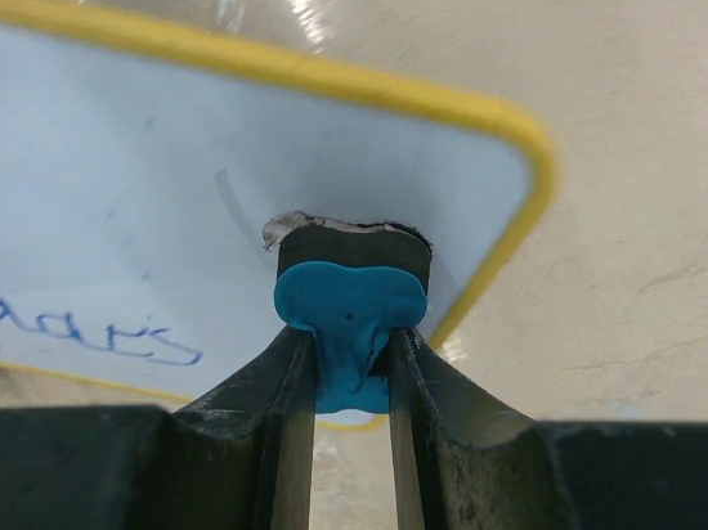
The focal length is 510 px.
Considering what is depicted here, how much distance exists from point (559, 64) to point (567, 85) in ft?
0.04

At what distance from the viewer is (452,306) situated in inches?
5.93

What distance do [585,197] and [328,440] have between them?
0.640ft

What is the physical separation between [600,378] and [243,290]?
0.734 feet

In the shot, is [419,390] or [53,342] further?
[53,342]

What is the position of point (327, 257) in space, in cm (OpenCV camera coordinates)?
(-0.6, -0.2, 11.6)

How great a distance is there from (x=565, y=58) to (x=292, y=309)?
0.21m

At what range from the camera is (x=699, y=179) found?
0.27 metres

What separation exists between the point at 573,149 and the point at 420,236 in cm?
17.9

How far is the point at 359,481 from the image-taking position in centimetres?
29.5

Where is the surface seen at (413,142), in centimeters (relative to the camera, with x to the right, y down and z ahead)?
(1.2, -2.4, 9.8)

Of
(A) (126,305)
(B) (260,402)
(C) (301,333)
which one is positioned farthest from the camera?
(A) (126,305)

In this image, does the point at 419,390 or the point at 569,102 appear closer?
the point at 419,390

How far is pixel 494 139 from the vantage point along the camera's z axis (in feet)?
0.31

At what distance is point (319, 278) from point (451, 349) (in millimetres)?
181

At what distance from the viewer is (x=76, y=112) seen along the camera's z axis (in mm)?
111

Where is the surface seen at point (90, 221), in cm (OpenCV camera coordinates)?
(-7.4, -1.2, 14.2)

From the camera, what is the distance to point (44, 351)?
0.23 m

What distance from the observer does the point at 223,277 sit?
15.7cm

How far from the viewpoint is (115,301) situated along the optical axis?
7.05 inches

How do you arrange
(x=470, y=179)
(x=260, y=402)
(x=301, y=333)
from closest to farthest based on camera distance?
(x=260, y=402)
(x=470, y=179)
(x=301, y=333)

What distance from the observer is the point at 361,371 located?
13.6cm

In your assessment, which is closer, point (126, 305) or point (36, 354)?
point (126, 305)
